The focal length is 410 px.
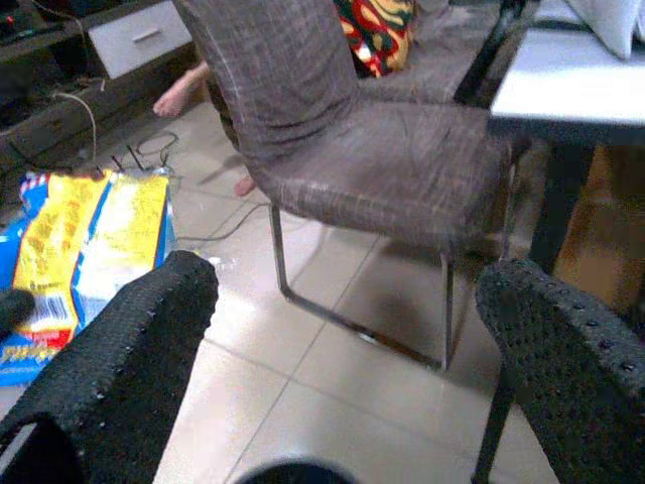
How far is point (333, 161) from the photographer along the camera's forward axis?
2.591ft

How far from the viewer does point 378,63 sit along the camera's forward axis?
1.02 meters

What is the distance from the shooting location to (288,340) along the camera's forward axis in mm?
978

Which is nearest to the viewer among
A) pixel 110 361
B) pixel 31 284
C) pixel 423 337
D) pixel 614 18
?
pixel 110 361

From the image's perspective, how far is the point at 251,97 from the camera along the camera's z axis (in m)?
0.75

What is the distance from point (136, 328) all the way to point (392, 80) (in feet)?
3.41

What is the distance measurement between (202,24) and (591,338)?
2.464 feet

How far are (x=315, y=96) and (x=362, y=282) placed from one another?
476 millimetres

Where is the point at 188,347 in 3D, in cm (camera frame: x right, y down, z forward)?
(-2.9, 2.3, 8.6)

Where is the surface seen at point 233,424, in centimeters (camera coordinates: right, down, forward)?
(-19.5, 38.8, 86.0)

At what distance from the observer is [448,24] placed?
3.975ft

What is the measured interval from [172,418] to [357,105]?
0.93 meters

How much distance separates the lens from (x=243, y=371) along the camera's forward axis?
943 millimetres

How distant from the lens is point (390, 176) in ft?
2.33

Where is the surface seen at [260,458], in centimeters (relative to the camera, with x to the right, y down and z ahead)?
(-12.8, 42.9, 80.2)

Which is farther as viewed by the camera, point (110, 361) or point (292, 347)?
point (292, 347)

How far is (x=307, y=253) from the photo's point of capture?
117.6cm

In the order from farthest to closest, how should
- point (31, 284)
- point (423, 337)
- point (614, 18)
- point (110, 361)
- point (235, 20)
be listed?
point (423, 337), point (235, 20), point (614, 18), point (31, 284), point (110, 361)

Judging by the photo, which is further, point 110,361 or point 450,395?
point 450,395

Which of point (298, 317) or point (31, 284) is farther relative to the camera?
point (298, 317)

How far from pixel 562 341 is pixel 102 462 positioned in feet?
0.25

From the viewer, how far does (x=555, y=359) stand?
75 mm
